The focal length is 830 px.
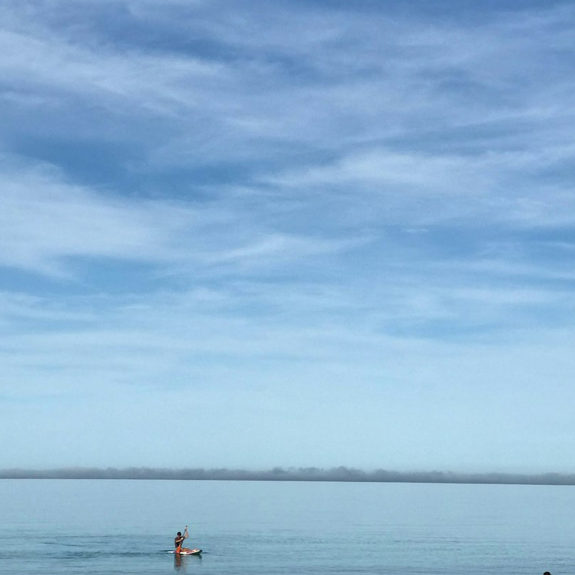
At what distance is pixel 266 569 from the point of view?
7921 cm

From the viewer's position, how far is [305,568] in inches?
3153

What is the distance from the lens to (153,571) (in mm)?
79151

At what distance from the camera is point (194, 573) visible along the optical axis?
3082 inches

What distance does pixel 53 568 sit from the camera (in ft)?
263
